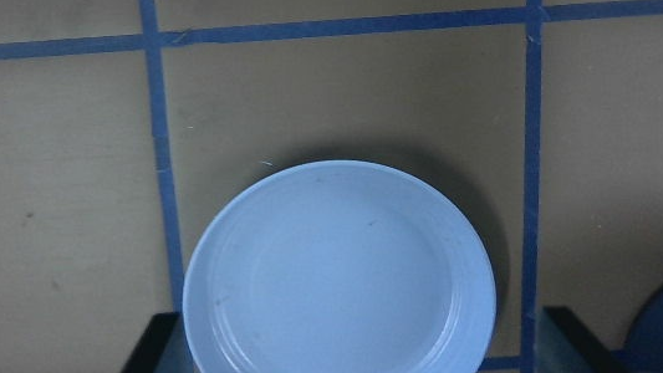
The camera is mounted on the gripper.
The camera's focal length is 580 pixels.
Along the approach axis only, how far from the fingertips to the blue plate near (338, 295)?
About 22.0 centimetres
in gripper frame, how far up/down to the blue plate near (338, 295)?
8.9 centimetres down
